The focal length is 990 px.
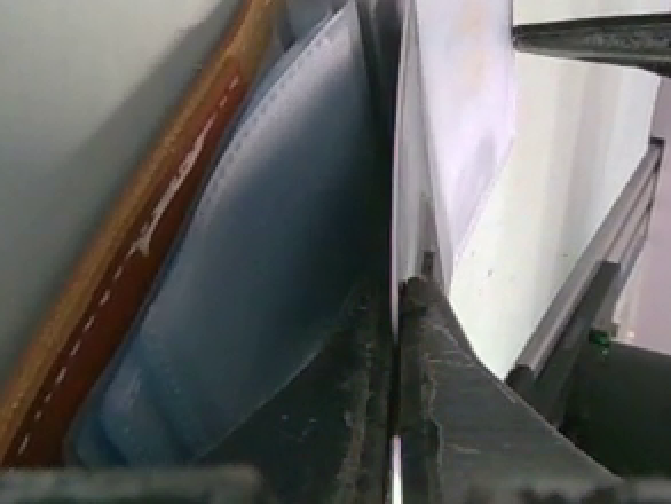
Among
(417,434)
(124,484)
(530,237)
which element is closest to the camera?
(124,484)

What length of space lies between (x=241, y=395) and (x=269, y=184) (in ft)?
0.090

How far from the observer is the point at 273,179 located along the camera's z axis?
12.9 cm

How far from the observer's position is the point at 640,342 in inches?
29.77

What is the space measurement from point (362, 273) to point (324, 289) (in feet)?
0.039

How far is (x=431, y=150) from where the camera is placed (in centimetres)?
17.7

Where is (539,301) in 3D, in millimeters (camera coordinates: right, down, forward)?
(78, 18, 370)

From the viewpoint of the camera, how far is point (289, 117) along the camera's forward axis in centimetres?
12.8

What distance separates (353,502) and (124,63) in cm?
5.5

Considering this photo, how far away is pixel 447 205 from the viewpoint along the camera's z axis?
0.194 metres

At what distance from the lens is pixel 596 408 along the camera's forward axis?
0.418 meters

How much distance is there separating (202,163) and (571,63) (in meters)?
0.239

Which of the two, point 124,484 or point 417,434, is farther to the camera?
point 417,434

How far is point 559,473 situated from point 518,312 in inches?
10.33

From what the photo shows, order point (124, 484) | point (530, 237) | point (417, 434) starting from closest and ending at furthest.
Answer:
point (124, 484) < point (417, 434) < point (530, 237)

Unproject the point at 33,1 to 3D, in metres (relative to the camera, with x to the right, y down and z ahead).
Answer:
(-0.027, -0.023, 0.090)

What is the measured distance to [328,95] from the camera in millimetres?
135

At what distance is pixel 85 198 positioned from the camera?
10.5 centimetres

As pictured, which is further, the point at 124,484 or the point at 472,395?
the point at 472,395

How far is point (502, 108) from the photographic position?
21.1 centimetres

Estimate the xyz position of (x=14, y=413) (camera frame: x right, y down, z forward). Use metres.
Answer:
(-0.031, 0.015, 0.099)

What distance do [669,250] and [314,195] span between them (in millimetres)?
637

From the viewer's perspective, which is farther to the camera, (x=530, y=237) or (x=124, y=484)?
(x=530, y=237)
